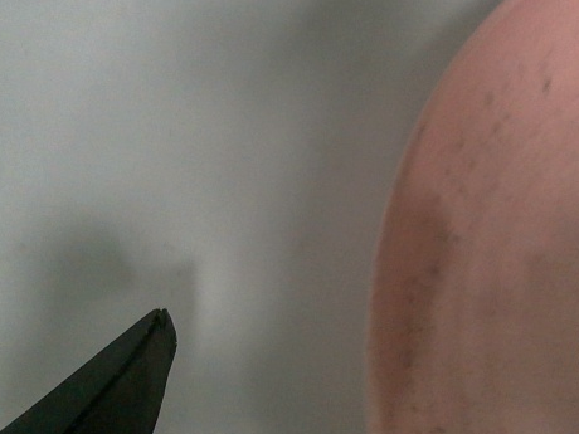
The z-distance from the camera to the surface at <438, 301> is 11.8 cm.
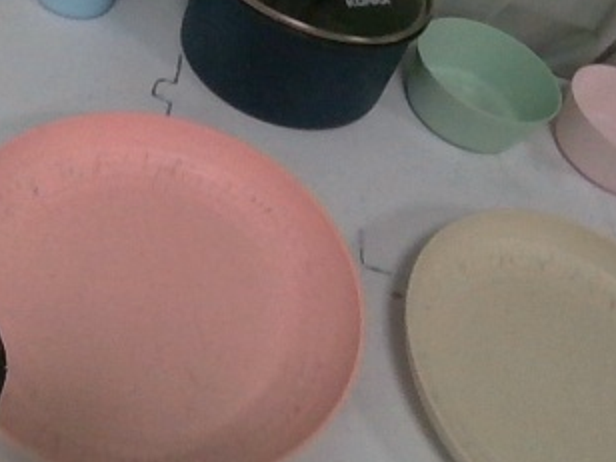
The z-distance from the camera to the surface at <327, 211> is 51.9 cm.
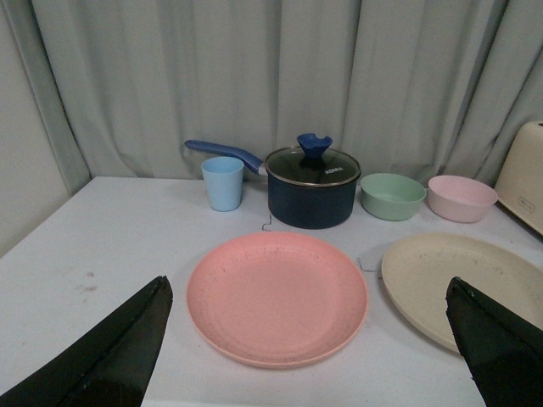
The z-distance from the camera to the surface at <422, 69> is 58.4 cm.
